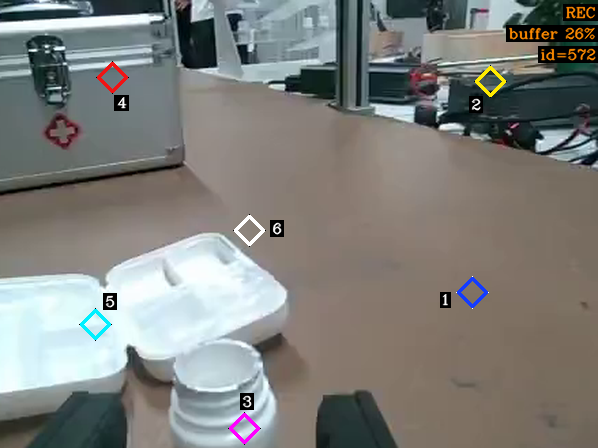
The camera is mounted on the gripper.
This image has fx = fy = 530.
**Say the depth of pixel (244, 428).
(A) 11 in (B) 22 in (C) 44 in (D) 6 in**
(D)

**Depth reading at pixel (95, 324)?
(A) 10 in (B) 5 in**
(A)

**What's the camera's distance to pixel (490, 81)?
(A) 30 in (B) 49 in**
(A)

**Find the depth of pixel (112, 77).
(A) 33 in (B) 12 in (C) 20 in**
(C)

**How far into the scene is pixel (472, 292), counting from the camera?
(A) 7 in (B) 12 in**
(B)

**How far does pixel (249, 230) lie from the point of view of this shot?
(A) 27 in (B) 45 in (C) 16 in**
(C)

